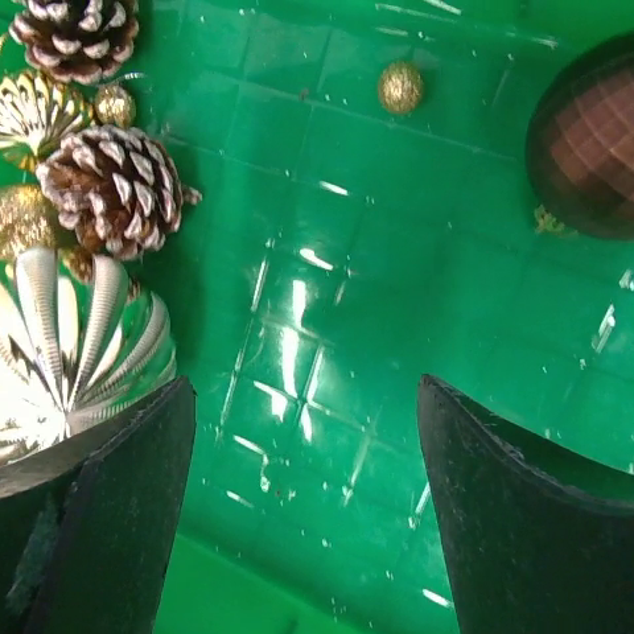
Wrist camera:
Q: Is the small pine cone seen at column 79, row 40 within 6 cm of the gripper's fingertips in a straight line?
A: no
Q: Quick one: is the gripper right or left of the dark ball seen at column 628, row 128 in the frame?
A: left
